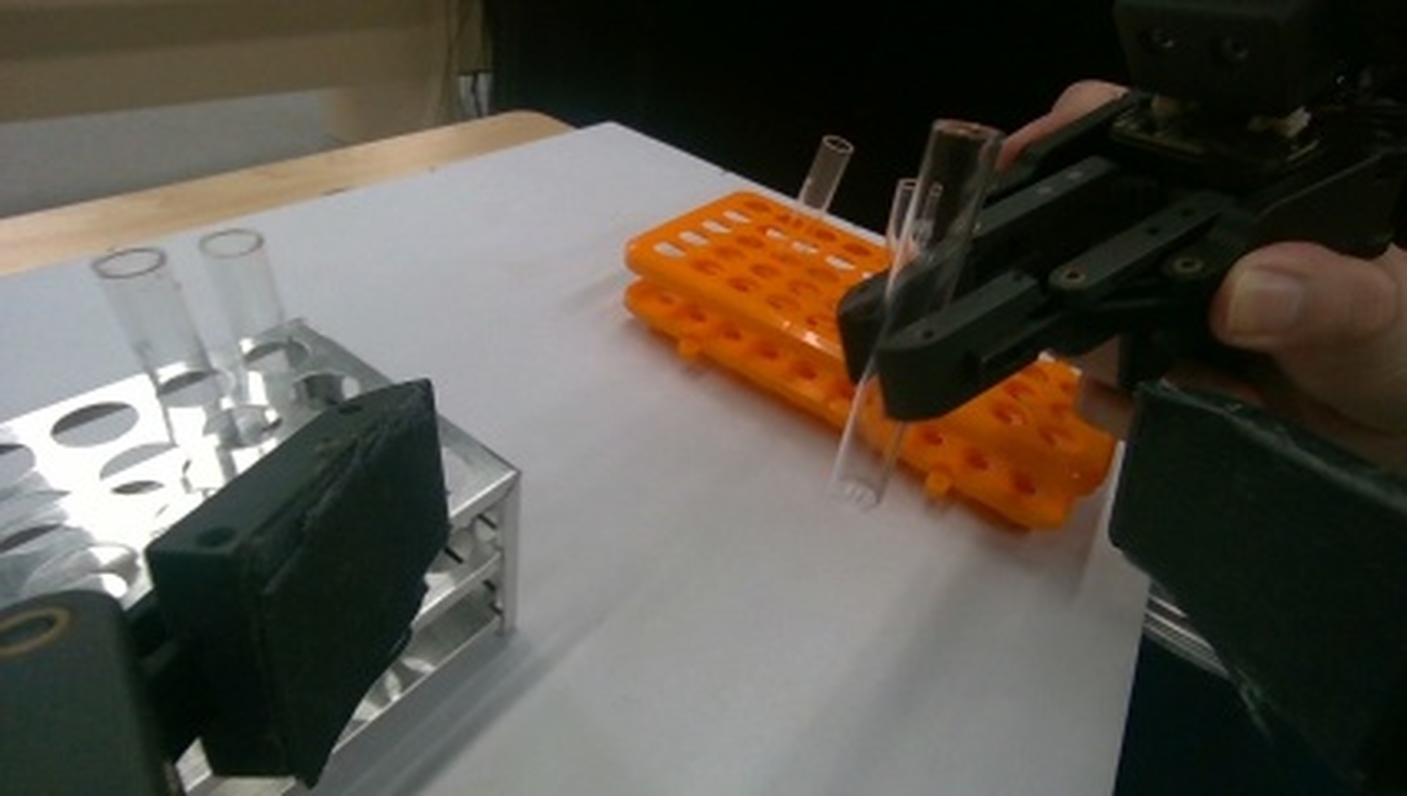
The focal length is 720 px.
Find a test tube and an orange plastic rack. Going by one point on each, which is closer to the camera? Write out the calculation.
Test tube: at (137, 283), depth: about 17.5 cm
Orange plastic rack: at (748, 270), depth: about 36.6 cm
Comparison: 17.5 < 36.6
Closer: test tube
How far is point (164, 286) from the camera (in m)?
0.179
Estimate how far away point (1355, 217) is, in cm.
16.3
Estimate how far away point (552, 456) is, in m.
0.309
